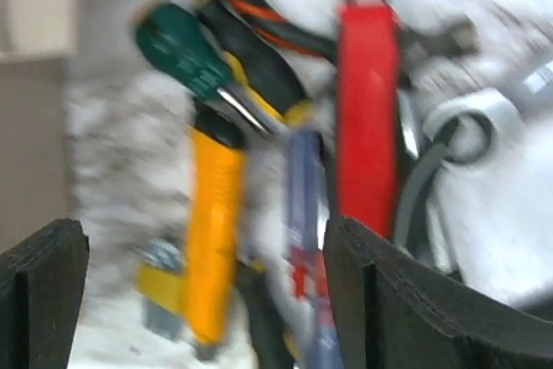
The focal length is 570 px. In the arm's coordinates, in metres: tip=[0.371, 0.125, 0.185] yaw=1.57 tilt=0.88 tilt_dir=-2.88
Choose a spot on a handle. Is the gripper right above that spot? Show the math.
Handle: pixel (218, 141)
Spot straight below the gripper: (305, 187)
Gap right in the image: about -0.040 m
Gap up in the image: about 0.025 m
Image right, in the arm's axes = (cos(yaw), sin(yaw)) = (cos(1.57), sin(1.57)) = (0.001, 1.000)
Image up, in the arm's axes = (-sin(yaw), cos(yaw)) = (-1.000, 0.001)
Move = gap right * image right + gap up * image up = -0.040 * (0.001, 1.000) + 0.025 * (-1.000, 0.001) = (-0.025, -0.040) m
Target = tip + move = (0.371, 0.125) + (-0.025, -0.040) = (0.346, 0.085) m
Length of the move = sqrt((-0.025)^2 + (-0.040)^2) = 0.047 m
Lined up (within 0.02 m)? 0.047 >= 0.02, so no
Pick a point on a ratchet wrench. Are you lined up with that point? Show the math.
Ratchet wrench: pixel (500, 108)
Spot straight below the gripper: (305, 187)
Gap right in the image: about 0.094 m
Gap up in the image: about 0.039 m
Image right, in the arm's axes = (cos(yaw), sin(yaw)) = (cos(1.57), sin(1.57)) = (0.001, 1.000)
Image up, in the arm's axes = (-sin(yaw), cos(yaw)) = (-1.000, 0.001)
Move = gap right * image right + gap up * image up = 0.094 * (0.001, 1.000) + 0.039 * (-1.000, 0.001) = (-0.039, 0.094) m
Target = tip + move = (0.371, 0.125) + (-0.039, 0.094) = (0.332, 0.219) m
Length of the move = sqrt((-0.039)^2 + 0.094^2) = 0.102 m
Lined up (within 0.02 m)? 0.102 >= 0.02, so no
